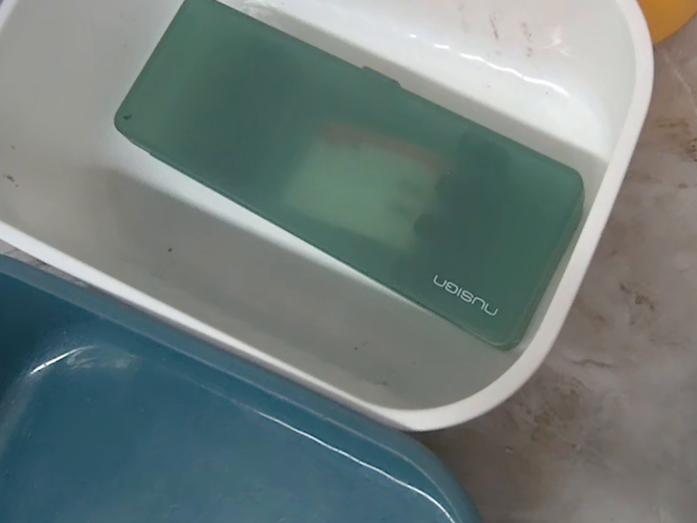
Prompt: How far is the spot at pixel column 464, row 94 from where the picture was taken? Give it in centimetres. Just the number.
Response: 27.7

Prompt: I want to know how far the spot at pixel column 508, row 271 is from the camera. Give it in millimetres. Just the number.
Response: 223

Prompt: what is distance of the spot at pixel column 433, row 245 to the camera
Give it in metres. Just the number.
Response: 0.240

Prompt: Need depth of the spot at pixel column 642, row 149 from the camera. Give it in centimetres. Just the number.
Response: 24.8

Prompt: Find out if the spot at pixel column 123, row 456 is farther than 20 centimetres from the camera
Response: yes

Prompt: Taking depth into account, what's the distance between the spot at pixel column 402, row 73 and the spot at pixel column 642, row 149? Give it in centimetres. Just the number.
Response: 11.1

